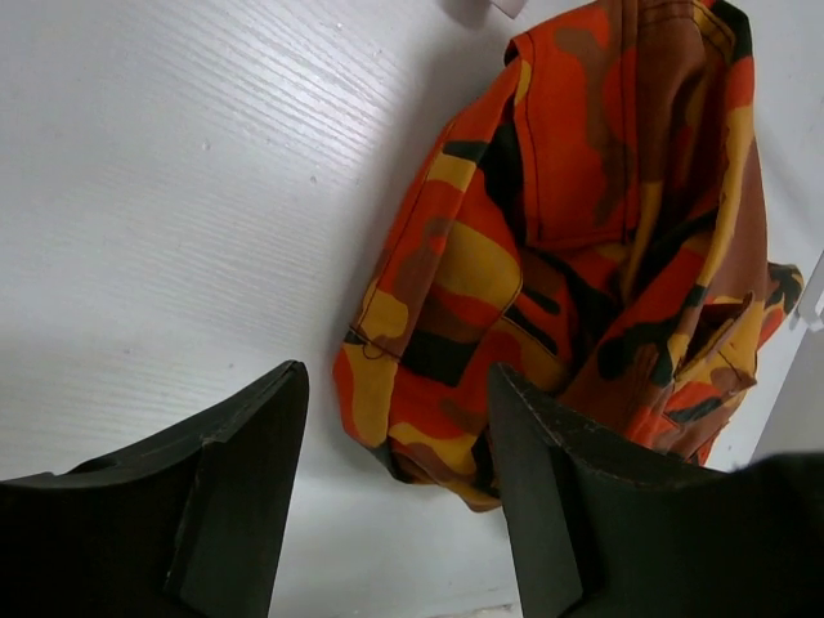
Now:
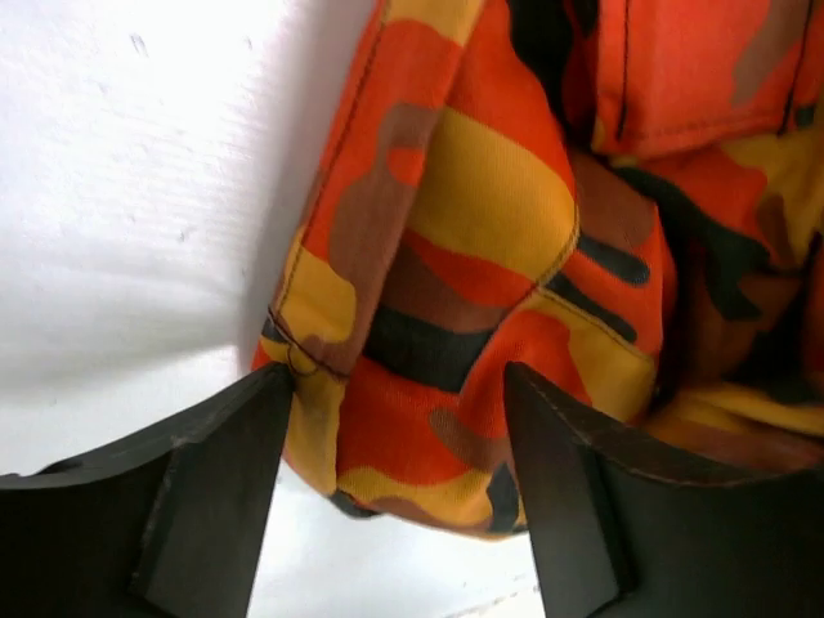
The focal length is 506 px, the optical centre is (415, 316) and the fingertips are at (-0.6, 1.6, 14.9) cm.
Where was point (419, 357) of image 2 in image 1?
[434, 359]
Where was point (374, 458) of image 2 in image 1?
[410, 417]
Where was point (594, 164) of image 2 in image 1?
[528, 251]
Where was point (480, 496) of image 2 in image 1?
[469, 454]
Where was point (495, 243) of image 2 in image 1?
[478, 290]
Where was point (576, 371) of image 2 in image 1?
[523, 368]
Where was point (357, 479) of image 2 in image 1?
[400, 430]
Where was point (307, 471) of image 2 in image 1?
[368, 425]
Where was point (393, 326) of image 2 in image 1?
[419, 339]
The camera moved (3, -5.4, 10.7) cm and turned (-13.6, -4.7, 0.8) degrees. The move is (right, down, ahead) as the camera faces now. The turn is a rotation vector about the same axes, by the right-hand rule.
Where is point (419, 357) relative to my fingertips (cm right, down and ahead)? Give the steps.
In image 1: (434, 359)
Lens distortion: small
With the camera's turn undone = (434, 359) rotated by (13.6, 4.7, -0.8) degrees = (476, 237)
Parallax in y = 237 - 357 = -120 px
Pixels from centre = 237 - 316 = -79 px
Depth = (focal length × move down - pixels from centre × move ahead) / parallax = (506 × (-5.4) - (-79) × 10.7) / (-120) = (-2732.4 - (-845.3)) / (-120) = -1887.1 / (-120) = 15.7 cm
Right of the camera = (x - centre x) × depth / focal length = (419 - 415) × 15.7 / 506 = 0.1 cm
Down from the camera = (y - centre y) × depth / focal length = (357 - 316) × 15.7 / 506 = 1.3 cm
Offset = (right, down, depth) - fingertips = (0.1, 1.3, 15.7) - (-0.6, 1.6, 14.9) = (0.7, -0.3, 0.8) cm
Between the fingers? maybe
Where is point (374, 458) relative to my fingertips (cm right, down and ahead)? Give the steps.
In image 1: (410, 417)
Lens distortion: small
With the camera's turn undone = (410, 417) rotated by (13.6, 4.7, -0.8) degrees = (452, 295)
Parallax in y = 295 - 458 = -163 px
Pixels from centre = 295 - 316 = -21 px
Depth = (focal length × move down - pixels from centre × move ahead) / parallax = (506 × (-5.4) - (-21) × 10.7) / (-163) = (-2732.4 - (-224.7)) / (-163) = -2507.7 / (-163) = 15.4 cm
Right of the camera = (x - centre x) × depth / focal length = (374 - 415) × 15.4 / 506 = -1.2 cm
Down from the camera = (y - centre y) × depth / focal length = (458 - 316) × 15.4 / 506 = 4.3 cm
Offset = (right, down, depth) - fingertips = (-1.2, 4.3, 15.4) - (-0.6, 1.6, 14.9) = (-0.6, 2.7, 0.5) cm
Between the fingers? no
